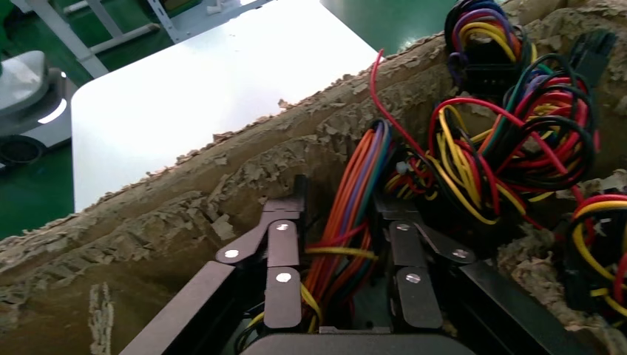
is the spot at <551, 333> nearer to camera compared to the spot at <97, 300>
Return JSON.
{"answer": true}
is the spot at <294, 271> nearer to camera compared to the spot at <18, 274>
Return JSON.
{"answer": true}
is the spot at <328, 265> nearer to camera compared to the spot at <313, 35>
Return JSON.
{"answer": true}
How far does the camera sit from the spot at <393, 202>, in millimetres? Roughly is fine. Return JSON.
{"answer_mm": 126}
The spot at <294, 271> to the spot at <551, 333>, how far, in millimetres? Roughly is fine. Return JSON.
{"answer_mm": 61}
